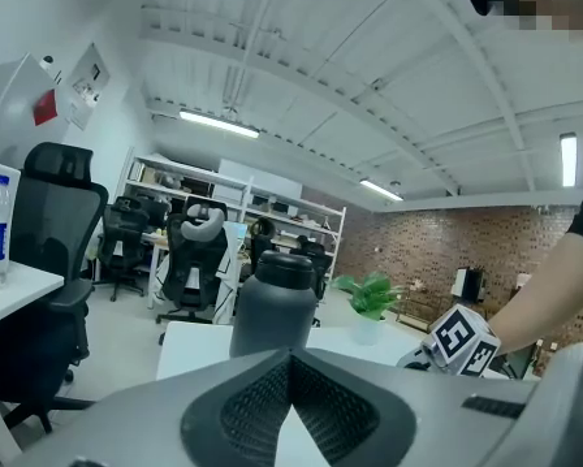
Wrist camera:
| real distance pixel (x=424, y=219) to pixel (x=126, y=276) | 18.5 feet |
| pixel (x=405, y=237) distance from viewpoint | 14.2 feet |
| pixel (x=186, y=246) depth | 4.5 feet |
| distance from camera to pixel (x=414, y=247) | 13.3 feet |
| pixel (x=186, y=246) ↔ pixel (x=387, y=130) distance | 9.4 feet |
| sensor-to-pixel (x=160, y=284) distance | 4.3 feet |
| distance to pixel (x=424, y=219) minus distance to pixel (x=387, y=130) | 5.1 feet |
| pixel (x=126, y=276) depth (from camera) | 6.9 feet |
